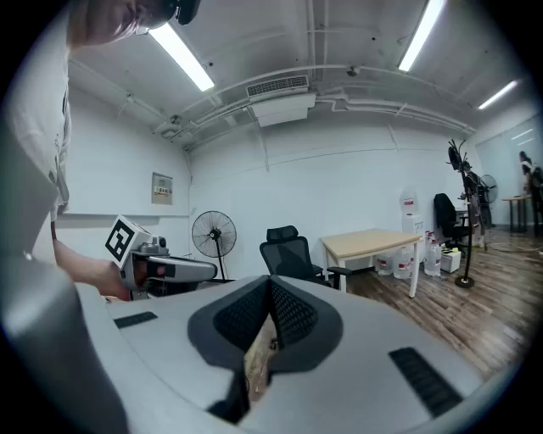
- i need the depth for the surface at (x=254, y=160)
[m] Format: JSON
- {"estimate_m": 2.285}
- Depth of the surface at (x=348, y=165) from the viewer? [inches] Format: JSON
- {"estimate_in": 76.1}
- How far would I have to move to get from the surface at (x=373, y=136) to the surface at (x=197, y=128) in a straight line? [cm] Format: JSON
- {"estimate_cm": 340.5}
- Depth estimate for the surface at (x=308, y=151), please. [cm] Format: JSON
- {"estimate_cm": 208.2}
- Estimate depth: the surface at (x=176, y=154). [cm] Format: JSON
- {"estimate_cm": 220.5}
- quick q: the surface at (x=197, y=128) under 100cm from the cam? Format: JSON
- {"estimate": false}
